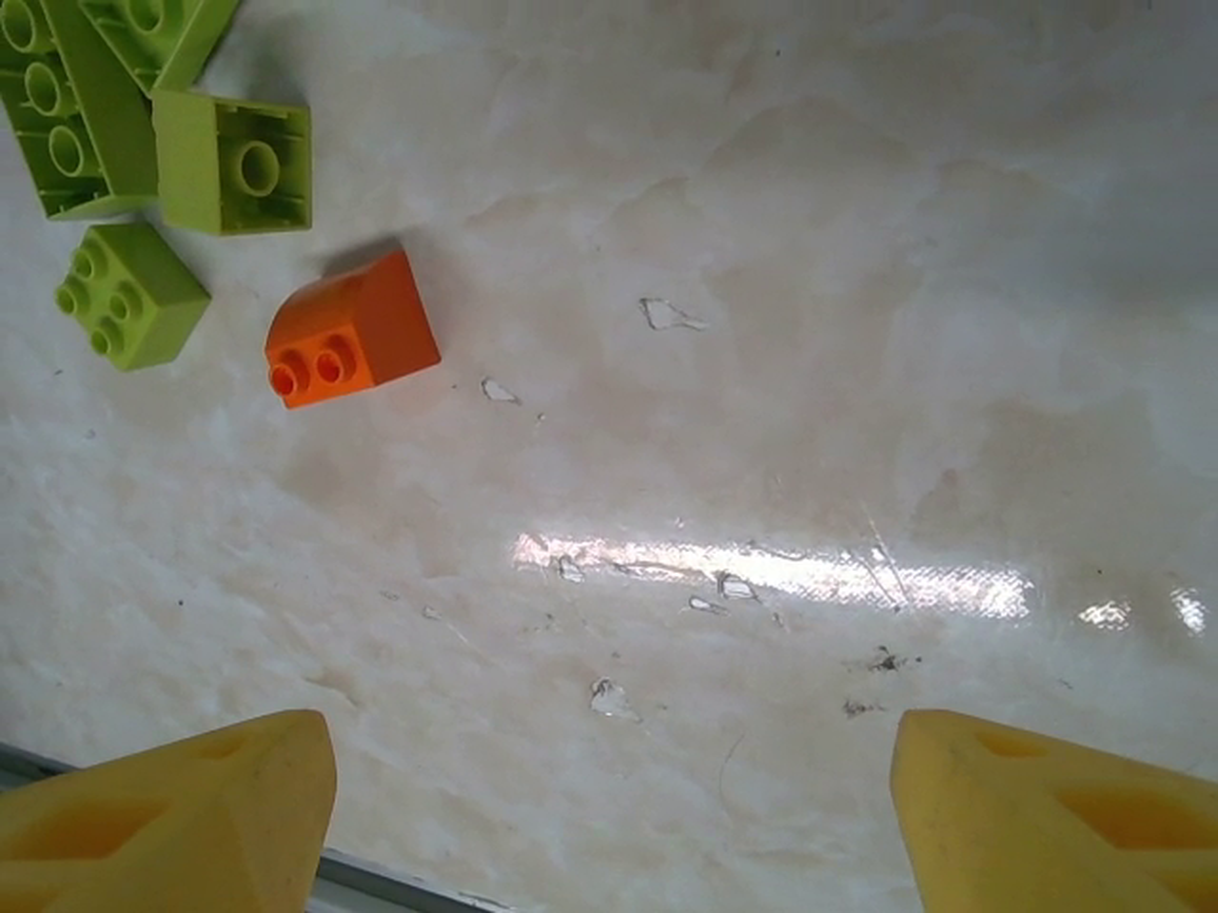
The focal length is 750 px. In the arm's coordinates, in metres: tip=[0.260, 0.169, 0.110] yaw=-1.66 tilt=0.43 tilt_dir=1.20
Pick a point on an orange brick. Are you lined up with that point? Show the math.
Orange brick: pixel (353, 328)
Going straight down, the gripper lands at: (780, 484)
Error right in the image ~ -0.099 m
Error up in the image ~ 0.036 m
Image right, in the arm's axes = (cos(yaw), sin(yaw)) = (cos(-1.66), sin(-1.66)) = (-0.089, -0.996)
Image up, in the arm's axes = (-sin(yaw), cos(yaw)) = (0.996, -0.089)
Move = error right * image right + error up * image up = -0.099 * (-0.089, -0.996) + 0.036 * (0.996, -0.089) = (0.045, 0.095) m
New position = tip + move = (0.260, 0.169) + (0.045, 0.095) = (0.305, 0.264) m
Distance to move = sqrt(0.045**2 + 0.095**2) = 0.105 m
Lined up (within 0.02 m)? 0.105 >= 0.02, so no
